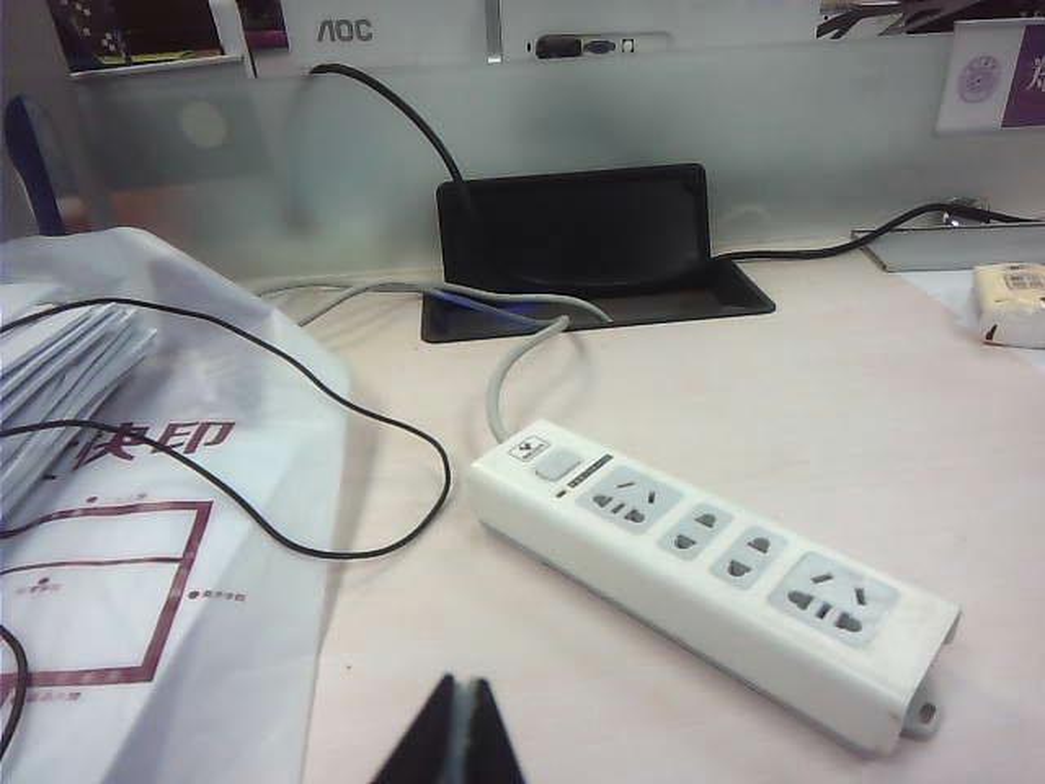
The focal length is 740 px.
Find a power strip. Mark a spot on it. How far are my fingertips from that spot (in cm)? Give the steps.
Where the fingertips would meet: at (463, 691), depth ≈ 9.5 cm
Power strip: at (818, 629), depth ≈ 24.6 cm
Forward = object depth - fingertip depth = 24.6 - 9.5 = 15.1 cm
Right of the fingertips ≈ 10.3 cm
Down from the fingertips ≈ 4.0 cm
Straight-line distance = √(forward² + right² + down²) = √(15.1² + 10.3² + 4.0²) = 18.7 cm
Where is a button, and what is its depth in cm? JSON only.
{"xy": [560, 461], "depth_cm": 33.7}
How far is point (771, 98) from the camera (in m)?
0.62
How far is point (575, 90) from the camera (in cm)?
59.6
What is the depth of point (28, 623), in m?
0.27
